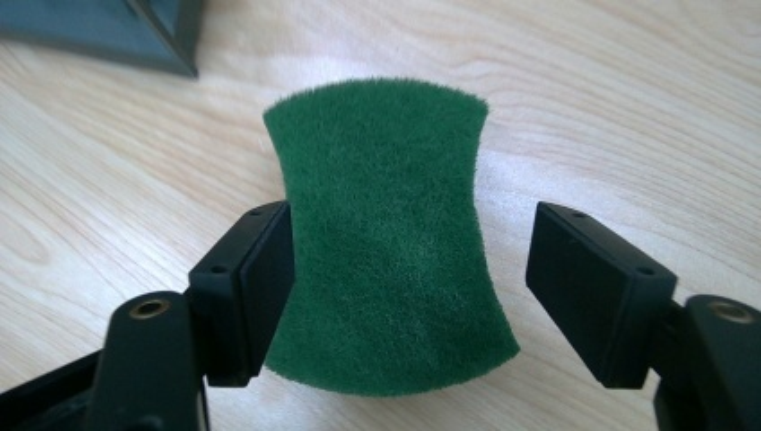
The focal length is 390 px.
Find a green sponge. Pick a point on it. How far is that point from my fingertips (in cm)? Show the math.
Where the fingertips would meet: pixel (410, 238), depth ≈ 11.2 cm
Green sponge: pixel (395, 327), depth ≈ 12.4 cm
Forward = object depth - fingertip depth = 12.4 - 11.2 = 1.2 cm
Right of the fingertips ≈ -0.4 cm
Down from the fingertips ≈ 2.9 cm
Straight-line distance = √(forward² + right² + down²) = √(1.2² + (-0.4)² + 2.9²) = 3.2 cm
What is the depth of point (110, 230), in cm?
15.0
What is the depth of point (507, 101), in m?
0.159
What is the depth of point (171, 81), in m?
0.161
